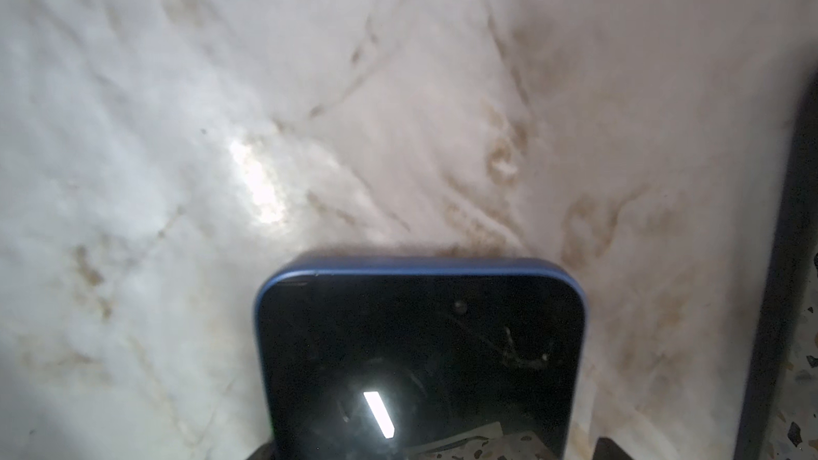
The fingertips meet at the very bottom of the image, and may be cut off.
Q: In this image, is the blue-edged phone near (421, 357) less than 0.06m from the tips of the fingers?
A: yes
